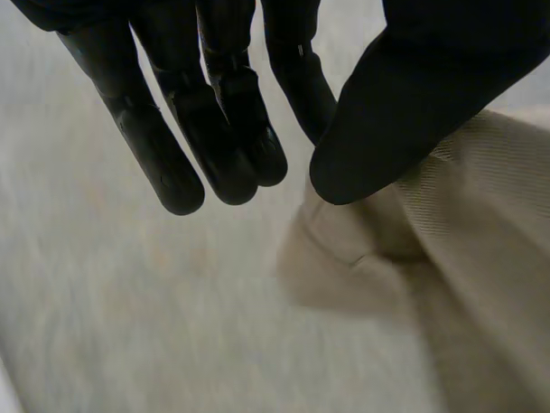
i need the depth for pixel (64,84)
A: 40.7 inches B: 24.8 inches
B
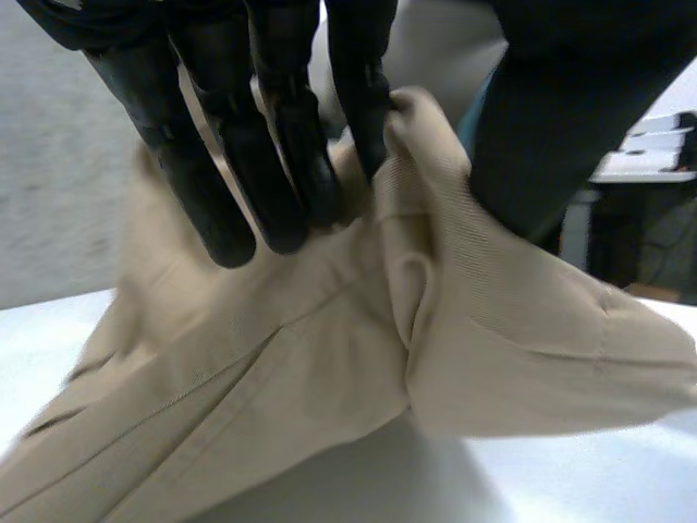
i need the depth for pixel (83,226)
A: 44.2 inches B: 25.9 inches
B
